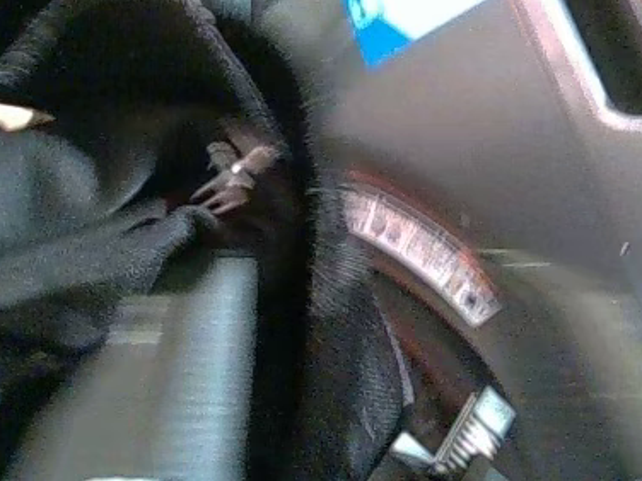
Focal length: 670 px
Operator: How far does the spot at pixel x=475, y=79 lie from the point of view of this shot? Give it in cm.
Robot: I'd estimate 28.3cm.
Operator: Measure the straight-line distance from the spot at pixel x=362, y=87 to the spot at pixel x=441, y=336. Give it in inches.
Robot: roughly 4.7in
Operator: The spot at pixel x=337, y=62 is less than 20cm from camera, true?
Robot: no
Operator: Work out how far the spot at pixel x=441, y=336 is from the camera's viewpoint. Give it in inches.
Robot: 12.0in, roughly.
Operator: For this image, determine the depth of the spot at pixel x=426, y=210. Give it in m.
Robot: 0.303m from the camera.
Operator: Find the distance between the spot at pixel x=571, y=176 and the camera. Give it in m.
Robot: I'd say 0.264m.
